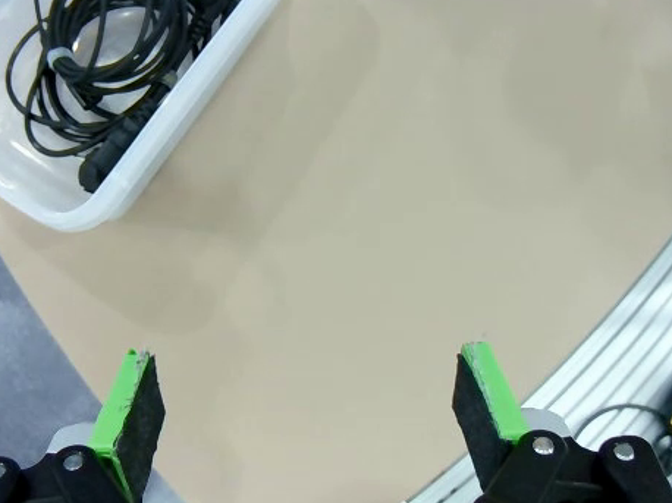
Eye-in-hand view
**What's the z-distance of pixel (449, 474) from the camera, in millimeters? Roughly is fine.**
586

**Pixel (611, 239) vs pixel (163, 109): is the first one farther from the camera?**
Yes.

**Along the viewing direction, how far away is pixel (137, 336), in millimeters? Roughly is fine.**
409

